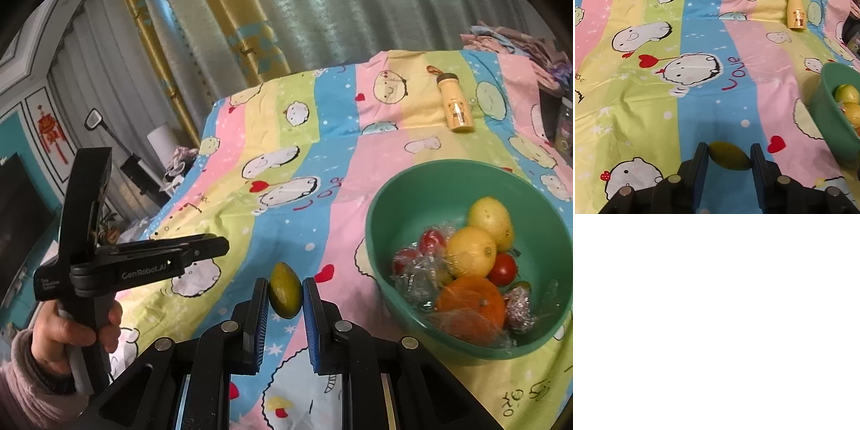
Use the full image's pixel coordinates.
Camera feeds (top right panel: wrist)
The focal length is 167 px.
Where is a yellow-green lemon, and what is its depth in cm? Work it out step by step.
Pixel: (729, 156)
Edge pixels: (727, 169), (731, 143)
Size in pixels = √((731 − 727)² + (169 − 143)²) = 26 px
Actual size ≈ 1.9 cm
Depth = focal length × actual size ÷ size in pixels = 167 × 1.9 ÷ 26 = 12.2 cm
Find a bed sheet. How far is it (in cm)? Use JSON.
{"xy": [636, 91], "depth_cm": 22.0}
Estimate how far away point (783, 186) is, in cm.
7.3
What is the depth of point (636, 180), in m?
0.162
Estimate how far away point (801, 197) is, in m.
0.064
